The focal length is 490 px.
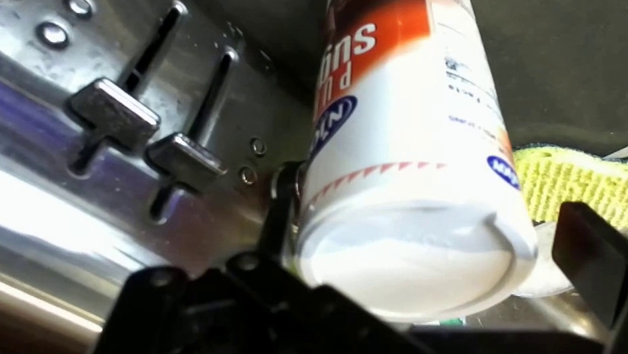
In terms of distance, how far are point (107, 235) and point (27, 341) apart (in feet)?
0.147

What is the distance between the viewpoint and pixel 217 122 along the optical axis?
234 mm

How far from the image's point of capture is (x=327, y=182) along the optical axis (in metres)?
0.154

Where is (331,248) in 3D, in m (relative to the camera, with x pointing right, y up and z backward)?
(0.005, -0.022, -0.154)

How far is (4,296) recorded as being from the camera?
172 mm

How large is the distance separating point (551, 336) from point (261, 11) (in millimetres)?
252

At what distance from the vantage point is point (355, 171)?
14.8 cm

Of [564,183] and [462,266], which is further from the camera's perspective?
[564,183]

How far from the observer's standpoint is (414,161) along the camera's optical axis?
0.143m

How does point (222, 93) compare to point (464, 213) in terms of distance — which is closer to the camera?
point (464, 213)

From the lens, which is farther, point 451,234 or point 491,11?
point 491,11

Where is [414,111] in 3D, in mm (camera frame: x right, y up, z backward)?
(33, 22, -158)

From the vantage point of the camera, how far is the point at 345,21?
21.7 cm

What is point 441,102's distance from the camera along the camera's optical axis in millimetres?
161

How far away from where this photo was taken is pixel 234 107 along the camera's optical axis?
246 millimetres

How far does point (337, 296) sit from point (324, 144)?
0.270 ft

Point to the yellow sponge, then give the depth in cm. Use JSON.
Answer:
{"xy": [595, 184], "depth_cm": 34.9}

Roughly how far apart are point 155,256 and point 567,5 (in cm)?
25.9
